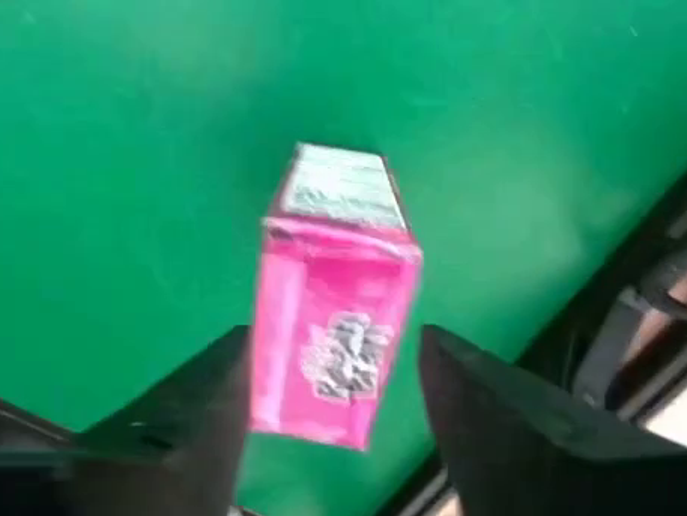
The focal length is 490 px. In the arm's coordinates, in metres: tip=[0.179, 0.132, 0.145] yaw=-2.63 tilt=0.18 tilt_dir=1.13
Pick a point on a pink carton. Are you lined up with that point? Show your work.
Pink carton: at (341, 250)
Spot straight below the gripper: (352, 297)
Gap right in the picture ≈ -0.003 m
Gap up in the picture ≈ 0.013 m
Picture right, in the arm's axes = (cos(yaw), sin(yaw)) = (cos(-2.63), sin(-2.63)) = (-0.872, -0.490)
Picture up, in the arm's axes = (-sin(yaw), cos(yaw)) = (0.490, -0.872)
Move = gap right × picture right + gap up × picture up = -0.003 × (-0.872, -0.490) + 0.013 × (0.490, -0.872) = (0.009, -0.010) m
Target = tip + move = (0.179, 0.132) + (0.009, -0.010) = (0.188, 0.122) m
Length of the move = √(0.009² + (-0.010)²) = 0.013 m
Lined up (within 0.02 m)? 0.013 < 0.02, so yes
